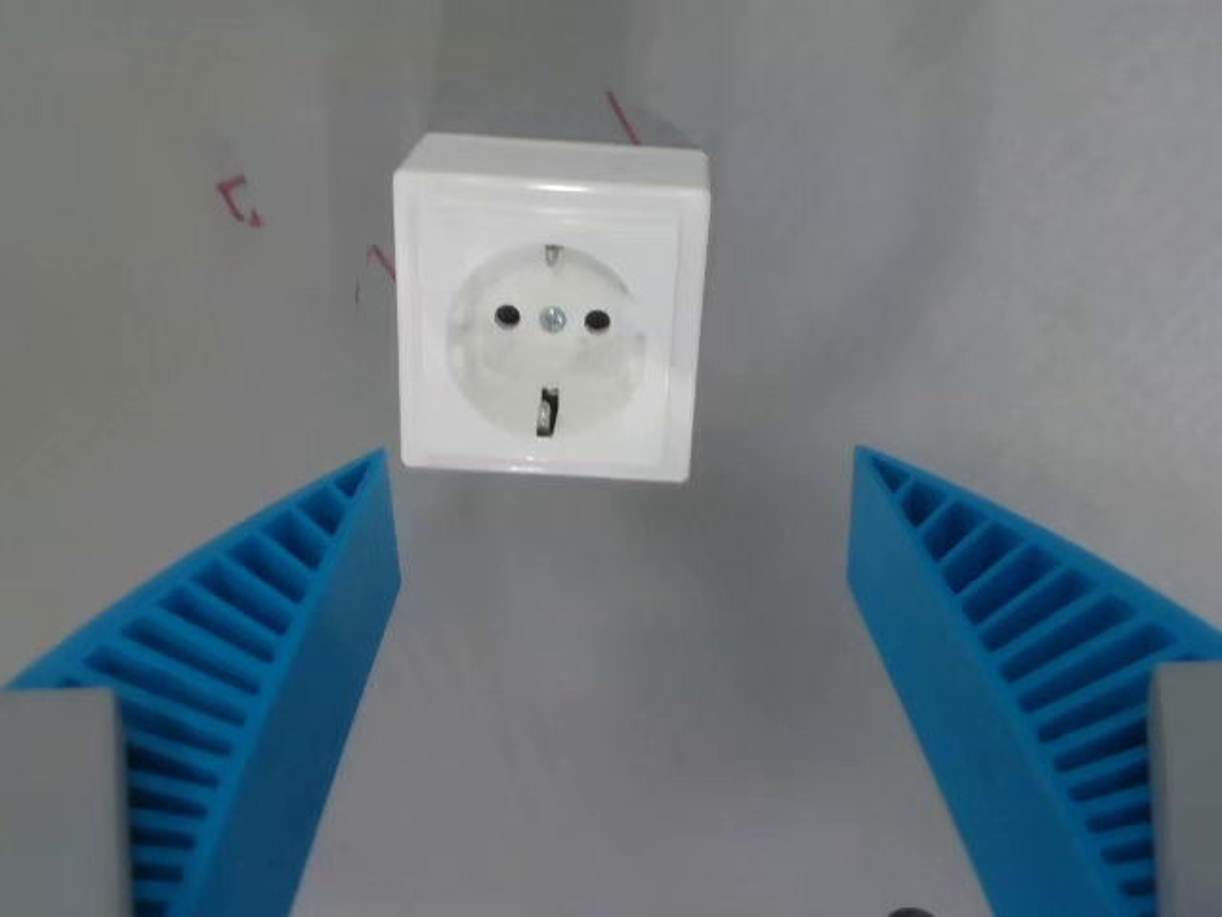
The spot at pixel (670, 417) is 0.048 m above the work surface.
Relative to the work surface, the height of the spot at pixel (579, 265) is 0.037 m.
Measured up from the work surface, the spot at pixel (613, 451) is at 0.049 m.
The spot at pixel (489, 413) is 0.047 m above the work surface.
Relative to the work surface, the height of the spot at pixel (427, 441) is 0.049 m.
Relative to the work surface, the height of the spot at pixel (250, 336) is 0.000 m.
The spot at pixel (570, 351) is 0.033 m above the work surface.
